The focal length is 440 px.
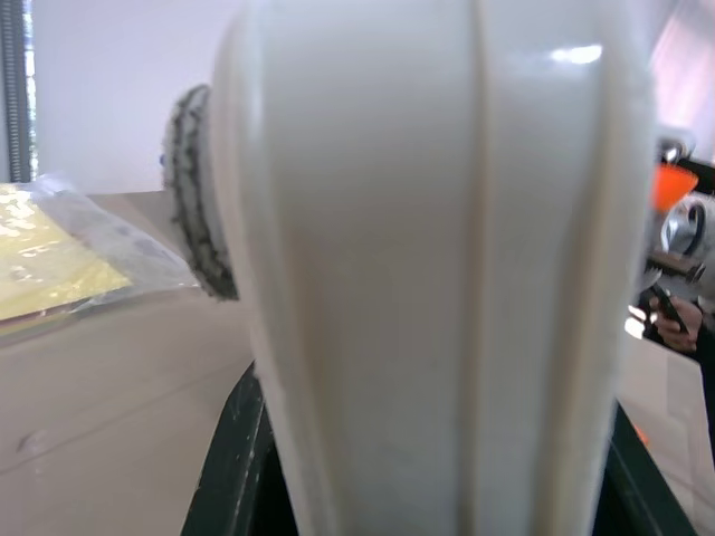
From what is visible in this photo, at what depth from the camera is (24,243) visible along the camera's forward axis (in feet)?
1.466

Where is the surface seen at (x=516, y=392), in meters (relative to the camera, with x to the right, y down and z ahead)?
(0.023, 0.018, 0.063)

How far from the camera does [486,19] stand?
5.3 centimetres

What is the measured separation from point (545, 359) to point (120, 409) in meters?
0.321

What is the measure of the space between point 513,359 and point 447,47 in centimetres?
4.2

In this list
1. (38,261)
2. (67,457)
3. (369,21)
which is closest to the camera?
(369,21)

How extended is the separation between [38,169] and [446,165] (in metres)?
0.882

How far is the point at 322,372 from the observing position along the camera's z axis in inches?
2.40

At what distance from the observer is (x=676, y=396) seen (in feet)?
1.647

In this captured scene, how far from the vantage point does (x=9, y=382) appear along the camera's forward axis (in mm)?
303

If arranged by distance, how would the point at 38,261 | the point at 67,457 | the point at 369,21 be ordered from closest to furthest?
the point at 369,21 < the point at 67,457 < the point at 38,261

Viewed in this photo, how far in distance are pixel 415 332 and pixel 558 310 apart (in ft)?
0.066

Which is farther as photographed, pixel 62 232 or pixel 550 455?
pixel 62 232

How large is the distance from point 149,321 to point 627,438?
1.335ft

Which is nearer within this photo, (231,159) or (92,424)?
(231,159)

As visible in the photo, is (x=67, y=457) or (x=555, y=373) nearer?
(x=555, y=373)

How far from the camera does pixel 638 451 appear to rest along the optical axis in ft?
0.224

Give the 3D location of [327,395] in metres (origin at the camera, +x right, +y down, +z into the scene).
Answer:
(-0.004, 0.018, 0.062)

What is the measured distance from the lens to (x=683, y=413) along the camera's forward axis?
0.474 metres

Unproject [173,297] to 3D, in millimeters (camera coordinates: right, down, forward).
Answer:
(-185, 28, 443)

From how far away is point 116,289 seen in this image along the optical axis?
42.4cm

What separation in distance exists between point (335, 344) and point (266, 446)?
2.0 centimetres

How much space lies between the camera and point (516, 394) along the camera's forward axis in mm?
63
